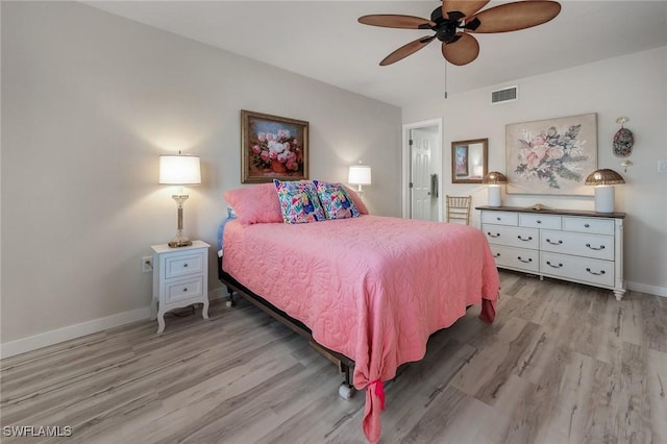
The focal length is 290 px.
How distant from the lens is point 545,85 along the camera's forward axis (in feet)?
11.4

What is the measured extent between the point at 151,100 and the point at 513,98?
4072 mm

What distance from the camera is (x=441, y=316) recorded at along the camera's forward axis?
172 cm

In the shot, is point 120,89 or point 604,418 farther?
point 120,89

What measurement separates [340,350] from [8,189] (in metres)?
2.38

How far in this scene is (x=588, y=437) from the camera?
50.3 inches

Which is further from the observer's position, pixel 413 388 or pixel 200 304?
pixel 200 304

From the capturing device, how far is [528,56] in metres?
3.00

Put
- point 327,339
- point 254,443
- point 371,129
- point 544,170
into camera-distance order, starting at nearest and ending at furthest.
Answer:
point 254,443, point 327,339, point 544,170, point 371,129

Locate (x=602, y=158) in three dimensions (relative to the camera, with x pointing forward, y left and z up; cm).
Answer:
(315, -294, 69)

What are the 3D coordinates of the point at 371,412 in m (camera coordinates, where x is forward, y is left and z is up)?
(1.27, -0.17, -0.83)

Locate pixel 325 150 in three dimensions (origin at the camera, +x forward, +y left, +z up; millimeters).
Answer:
(3822, 103, 943)

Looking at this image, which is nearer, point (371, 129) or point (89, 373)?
point (89, 373)

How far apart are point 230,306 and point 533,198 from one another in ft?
12.4

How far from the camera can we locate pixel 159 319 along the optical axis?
2.23m

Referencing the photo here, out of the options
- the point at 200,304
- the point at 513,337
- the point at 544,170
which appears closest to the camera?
the point at 513,337

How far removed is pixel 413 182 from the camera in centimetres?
505

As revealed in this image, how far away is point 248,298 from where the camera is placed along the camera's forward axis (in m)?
2.37

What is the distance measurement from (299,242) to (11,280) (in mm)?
1957

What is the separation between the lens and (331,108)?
12.6ft

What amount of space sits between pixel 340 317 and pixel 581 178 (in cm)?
346

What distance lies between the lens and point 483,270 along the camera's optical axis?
222 centimetres

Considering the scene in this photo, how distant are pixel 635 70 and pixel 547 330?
9.37ft
